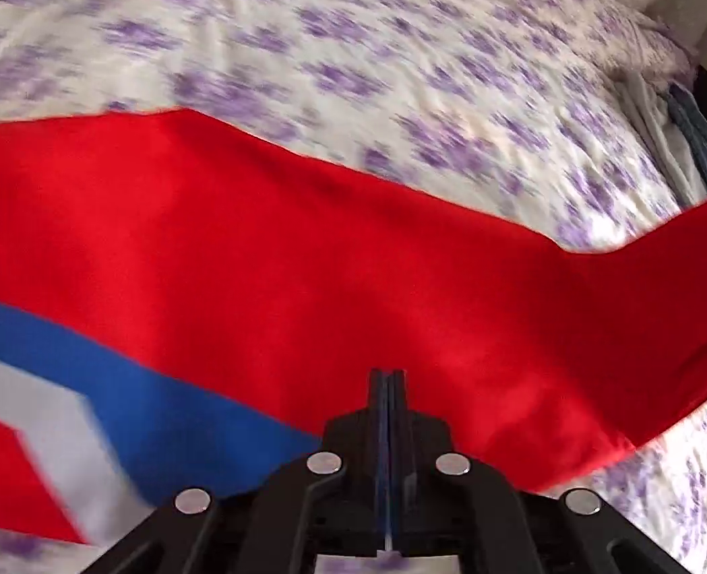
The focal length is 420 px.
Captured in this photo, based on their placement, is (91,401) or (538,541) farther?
(91,401)

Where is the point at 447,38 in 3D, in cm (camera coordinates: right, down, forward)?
(10.0, -27.7, 39.5)

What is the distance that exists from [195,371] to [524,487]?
0.15 m

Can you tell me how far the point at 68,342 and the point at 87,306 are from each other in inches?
0.62

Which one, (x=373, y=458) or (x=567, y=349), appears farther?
(x=567, y=349)

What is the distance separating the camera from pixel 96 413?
0.397 feet

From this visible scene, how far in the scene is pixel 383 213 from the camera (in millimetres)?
213

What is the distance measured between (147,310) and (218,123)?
108 mm

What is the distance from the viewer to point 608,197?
0.33 meters

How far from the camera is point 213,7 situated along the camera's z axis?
0.926ft

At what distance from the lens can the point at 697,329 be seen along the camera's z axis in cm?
18.0

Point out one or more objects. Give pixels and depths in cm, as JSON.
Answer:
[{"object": "bed", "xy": [321, 41], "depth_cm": 30.2}]

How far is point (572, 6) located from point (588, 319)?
64.5 cm

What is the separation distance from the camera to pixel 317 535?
6.7 cm

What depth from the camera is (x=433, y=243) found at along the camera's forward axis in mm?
215

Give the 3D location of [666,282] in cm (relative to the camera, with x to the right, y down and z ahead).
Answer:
(19.0, -0.2, 20.1)

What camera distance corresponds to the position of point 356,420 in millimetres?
97

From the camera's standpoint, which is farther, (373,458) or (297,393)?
(297,393)
